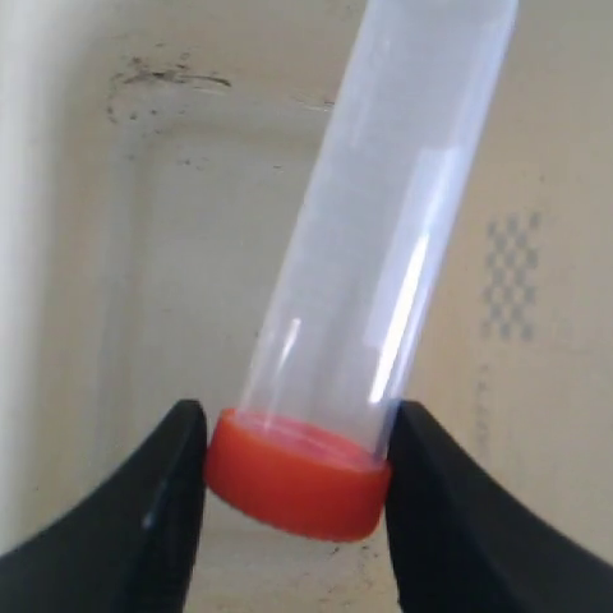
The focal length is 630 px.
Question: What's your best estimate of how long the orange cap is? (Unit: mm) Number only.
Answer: 30

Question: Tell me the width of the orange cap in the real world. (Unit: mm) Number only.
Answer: 17

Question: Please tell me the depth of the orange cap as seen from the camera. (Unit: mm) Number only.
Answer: 95

